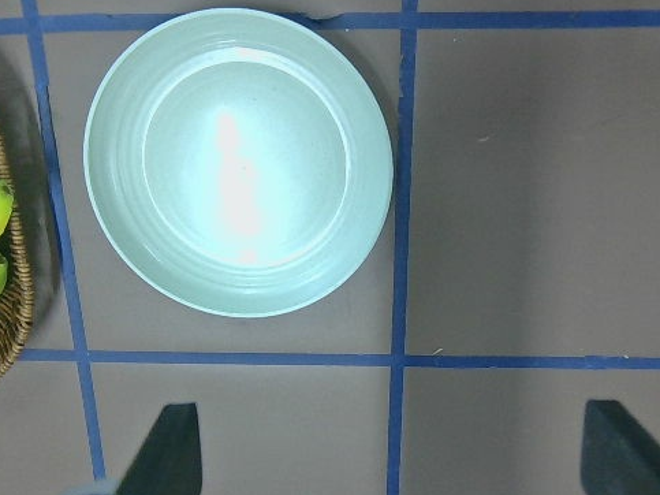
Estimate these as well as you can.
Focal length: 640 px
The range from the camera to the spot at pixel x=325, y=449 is 50.1 cm.
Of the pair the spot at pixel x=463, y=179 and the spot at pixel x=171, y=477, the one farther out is the spot at pixel x=463, y=179.
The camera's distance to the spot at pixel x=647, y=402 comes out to 47.3 cm.
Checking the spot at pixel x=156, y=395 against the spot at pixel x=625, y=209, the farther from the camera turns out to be the spot at pixel x=156, y=395.
